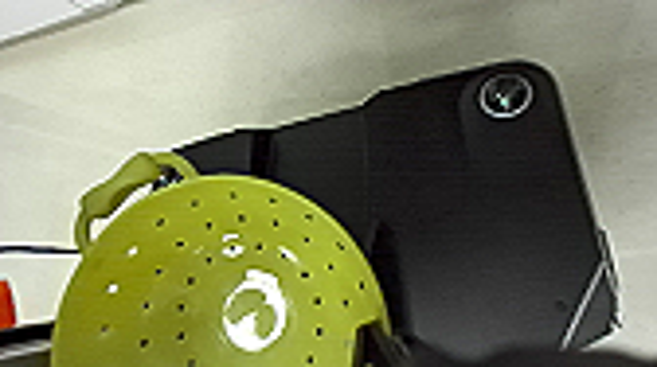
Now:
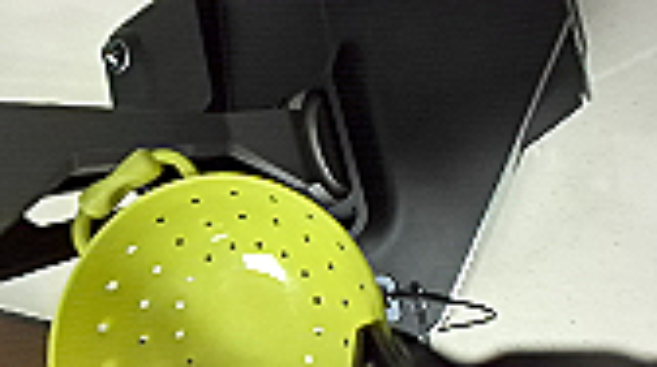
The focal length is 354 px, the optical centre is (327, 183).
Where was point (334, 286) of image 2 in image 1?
moved
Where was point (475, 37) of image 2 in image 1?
[511, 252]
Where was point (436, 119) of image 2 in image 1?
[466, 324]
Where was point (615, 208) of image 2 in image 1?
out of view
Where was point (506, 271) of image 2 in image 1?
out of view
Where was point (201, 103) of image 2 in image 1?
hidden
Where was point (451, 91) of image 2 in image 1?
[484, 300]
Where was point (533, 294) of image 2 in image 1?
out of view
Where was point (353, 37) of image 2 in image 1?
[393, 221]
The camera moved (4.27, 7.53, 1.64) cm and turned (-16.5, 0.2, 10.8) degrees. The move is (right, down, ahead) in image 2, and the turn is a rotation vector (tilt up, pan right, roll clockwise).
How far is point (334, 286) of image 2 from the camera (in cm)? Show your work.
Same point in image 1: it moved, so can't triangulate
Depth ~ 15.6 cm
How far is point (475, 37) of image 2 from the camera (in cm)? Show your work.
Same point in image 1: (511, 252)
Lens distortion: small
Without the rotation = (511, 252) rotated by (16.5, -0.2, -10.8) degrees = (509, 114)
Parallax in y = 114 - 37 = 77 px
Pixels from centre = 114 - 183 = -69 px
Depth = (focal length * move down - pixels from centre * move ahead) / parallax = (354 * 7.53 - (-69) * 1.64) / 77 = (2665.62 - (-113.16)) / 77 = 2778.78 / 77 = 36.1 cm
